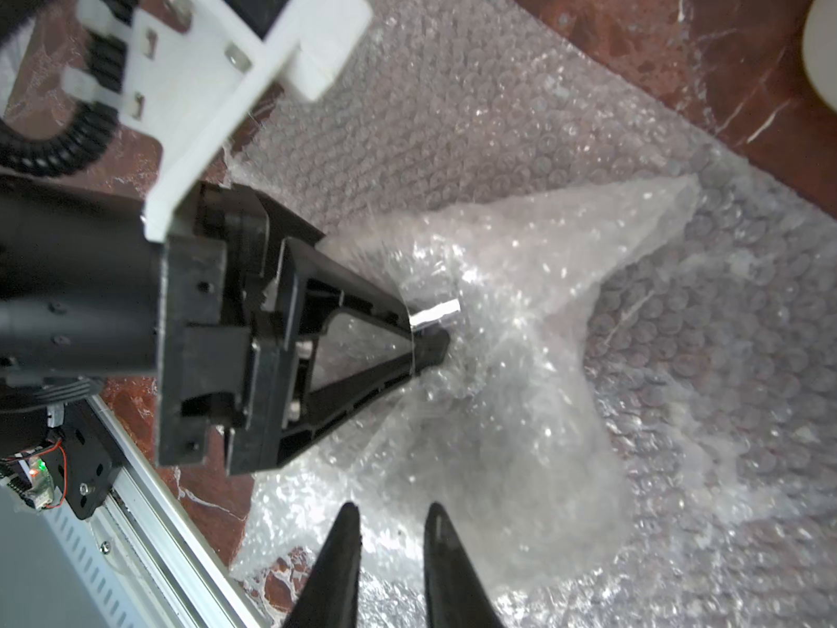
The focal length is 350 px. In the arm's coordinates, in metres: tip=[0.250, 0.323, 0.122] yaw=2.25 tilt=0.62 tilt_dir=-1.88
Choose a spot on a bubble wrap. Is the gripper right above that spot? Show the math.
Bubble wrap: pixel (743, 345)
Going straight down, the gripper lands at: (415, 484)
Gap right in the image ≈ 0.124 m
Gap up in the image ≈ 0.042 m
Image right, in the arm's axes = (cos(yaw), sin(yaw)) = (cos(2.25), sin(2.25)) = (-0.628, 0.778)
Image up, in the arm's axes = (-sin(yaw), cos(yaw)) = (-0.778, -0.628)
Move = gap right * image right + gap up * image up = 0.124 * (-0.628, 0.778) + 0.042 * (-0.778, -0.628) = (-0.111, 0.070) m
New position = tip + move = (0.250, 0.323) + (-0.111, 0.070) = (0.139, 0.393) m
Length of the move = sqrt((-0.111)^2 + 0.070^2) = 0.131 m
Lined up (within 0.02 m)? 0.131 >= 0.02, so no
